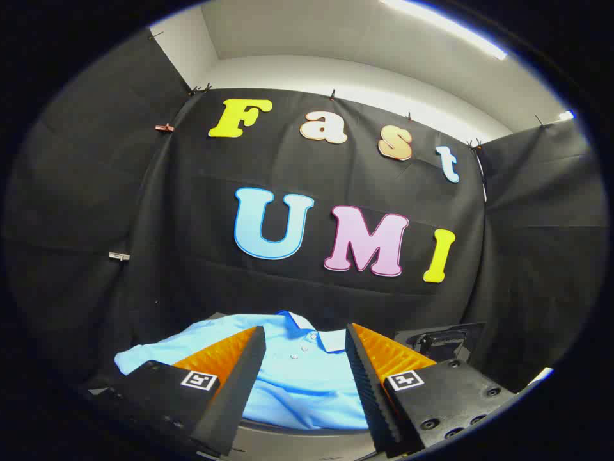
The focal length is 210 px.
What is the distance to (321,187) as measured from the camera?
3.012 ft

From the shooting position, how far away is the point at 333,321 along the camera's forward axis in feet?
2.771

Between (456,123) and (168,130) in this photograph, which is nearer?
(168,130)

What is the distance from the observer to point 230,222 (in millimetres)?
868

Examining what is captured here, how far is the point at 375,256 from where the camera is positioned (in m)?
0.896

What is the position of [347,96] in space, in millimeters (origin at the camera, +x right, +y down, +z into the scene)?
(256, -988, 1027)

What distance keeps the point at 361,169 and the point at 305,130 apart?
36.9cm

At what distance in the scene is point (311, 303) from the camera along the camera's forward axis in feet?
2.794

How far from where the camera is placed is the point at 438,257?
0.922 meters

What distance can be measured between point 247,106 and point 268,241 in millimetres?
897

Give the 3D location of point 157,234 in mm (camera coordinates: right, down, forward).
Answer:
(-736, 16, 814)

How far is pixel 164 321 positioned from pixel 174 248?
48.5 cm

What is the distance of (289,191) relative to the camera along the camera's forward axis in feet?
2.968

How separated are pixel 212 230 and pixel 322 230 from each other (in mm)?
496

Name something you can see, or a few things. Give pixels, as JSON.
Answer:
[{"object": "shirt", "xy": [303, 378]}, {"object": "ceiling strip light", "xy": [444, 25]}, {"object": "white ceiling", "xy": [341, 38]}]

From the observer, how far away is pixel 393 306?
0.863 metres
